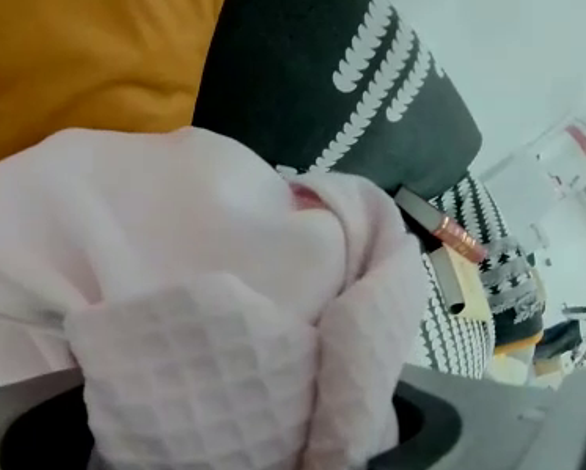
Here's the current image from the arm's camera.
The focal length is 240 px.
Q1. which one is more distant the spot at pixel (401,58) or the spot at pixel (404,156)
A1. spot at pixel (404,156)

Q2. Tell me which of the spot at pixel (154,104) and the spot at pixel (363,46) sits nearer to the lens.
A2. spot at pixel (154,104)

Q3. In this photo, does the spot at pixel (332,87) lie less than 20 centimetres from the point the shot was taken from? Answer yes or no.
A3. No.

Q4. Between the spot at pixel (286,110) and the spot at pixel (354,134), how much farther out is the latter? [centimetres] Number only.
A4. 8.7

Q5. Measure the straight-line distance from the spot at pixel (404,156) to the spot at pixel (286,110). [centimetres] Number only.
A5. 32.5

